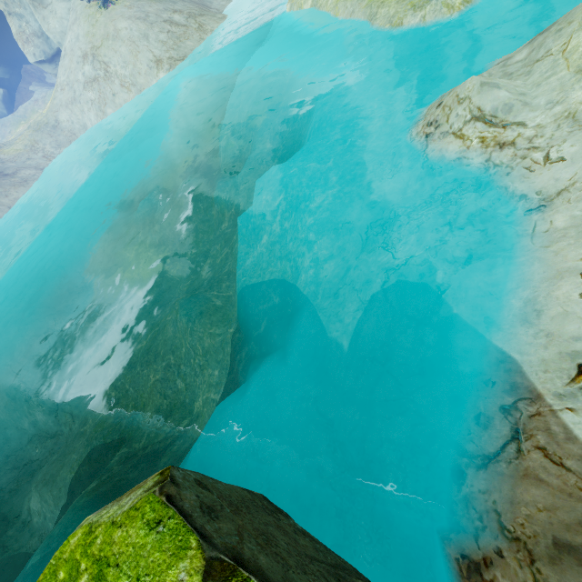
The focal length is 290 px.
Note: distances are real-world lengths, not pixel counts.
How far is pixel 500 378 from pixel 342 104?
10582 mm

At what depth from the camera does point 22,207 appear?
25.5m

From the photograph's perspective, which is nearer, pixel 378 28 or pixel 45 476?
pixel 378 28

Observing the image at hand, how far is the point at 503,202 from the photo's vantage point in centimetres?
551

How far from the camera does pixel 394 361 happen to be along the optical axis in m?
5.34

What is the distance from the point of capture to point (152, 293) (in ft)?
72.5

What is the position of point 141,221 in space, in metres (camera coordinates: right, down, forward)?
(-11.80, -5.49, 22.95)

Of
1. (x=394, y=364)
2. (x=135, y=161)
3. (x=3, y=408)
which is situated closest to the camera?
(x=394, y=364)

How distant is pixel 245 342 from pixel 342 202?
6342 millimetres

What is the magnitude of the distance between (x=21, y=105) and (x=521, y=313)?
68.0 m

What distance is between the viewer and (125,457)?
12.9 meters

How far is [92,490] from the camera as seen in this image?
36.7ft

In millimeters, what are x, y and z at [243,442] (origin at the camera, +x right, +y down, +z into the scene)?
(-1015, 3219, 6188)

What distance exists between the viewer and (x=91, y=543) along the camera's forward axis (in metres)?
1.91

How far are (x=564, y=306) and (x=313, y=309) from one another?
4827 millimetres

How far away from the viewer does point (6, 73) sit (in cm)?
4522

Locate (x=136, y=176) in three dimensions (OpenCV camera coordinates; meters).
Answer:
(-13.95, -10.33, 26.33)

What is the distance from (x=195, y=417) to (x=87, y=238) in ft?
61.8

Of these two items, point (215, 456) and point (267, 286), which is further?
point (267, 286)

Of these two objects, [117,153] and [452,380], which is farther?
[117,153]

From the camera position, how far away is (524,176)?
5.36 meters

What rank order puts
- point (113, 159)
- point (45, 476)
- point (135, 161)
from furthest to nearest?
1. point (113, 159)
2. point (135, 161)
3. point (45, 476)

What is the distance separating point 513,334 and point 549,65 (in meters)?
5.71
